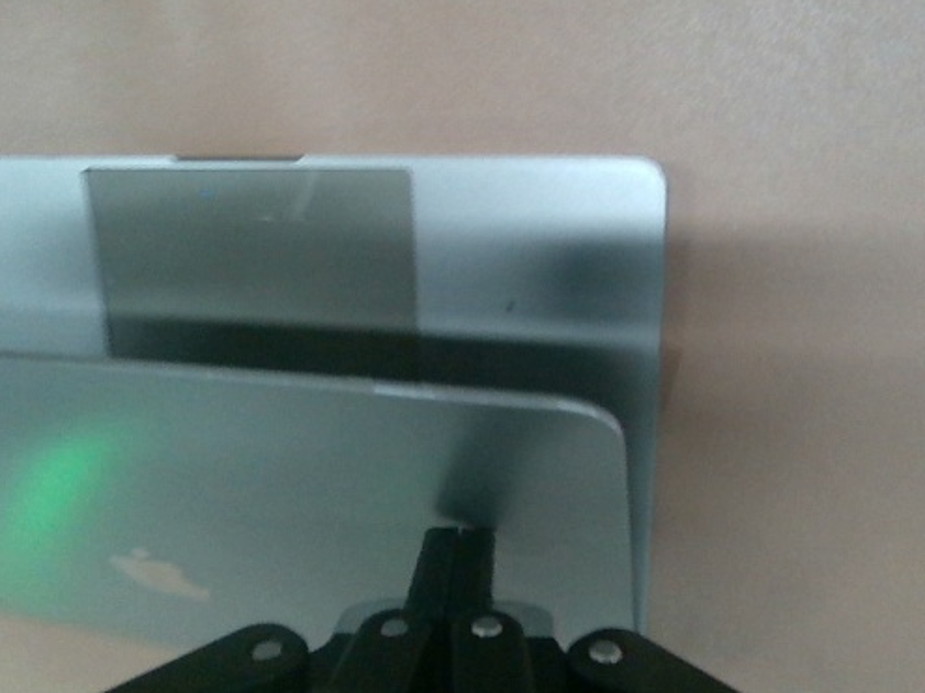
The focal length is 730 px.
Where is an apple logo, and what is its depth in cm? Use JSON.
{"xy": [159, 576], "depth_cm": 22.5}
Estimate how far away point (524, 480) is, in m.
0.155
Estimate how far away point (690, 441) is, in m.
0.245
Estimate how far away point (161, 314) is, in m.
0.282
